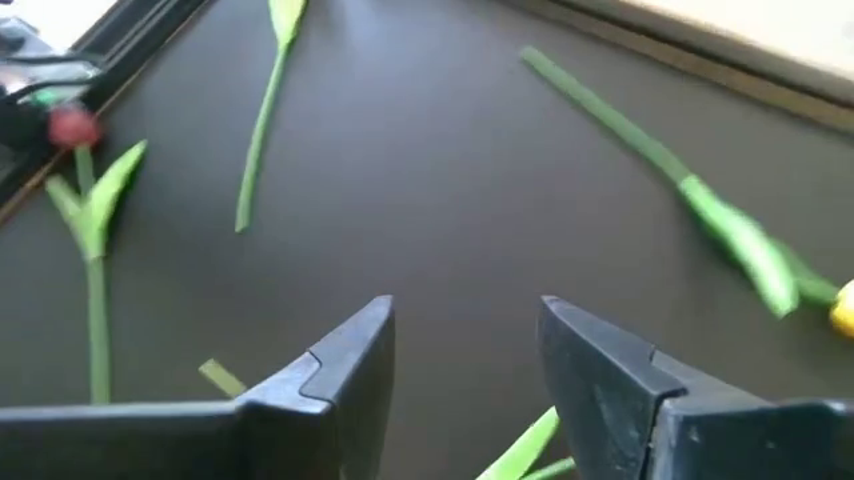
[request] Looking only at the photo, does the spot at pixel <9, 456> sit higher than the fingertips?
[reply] no
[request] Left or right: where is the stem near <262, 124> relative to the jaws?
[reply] left
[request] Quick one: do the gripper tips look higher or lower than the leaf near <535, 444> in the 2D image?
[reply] higher
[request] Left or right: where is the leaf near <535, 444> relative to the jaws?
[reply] right
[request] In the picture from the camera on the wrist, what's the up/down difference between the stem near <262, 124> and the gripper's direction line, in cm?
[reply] up 1.6 centimeters
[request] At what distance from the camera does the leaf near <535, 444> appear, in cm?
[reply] 26.8 centimeters
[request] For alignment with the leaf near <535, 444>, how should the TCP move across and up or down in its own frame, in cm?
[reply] right 5.2 centimeters, then down 15.7 centimeters
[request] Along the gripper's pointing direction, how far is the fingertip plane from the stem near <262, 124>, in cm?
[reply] 31.8 centimeters
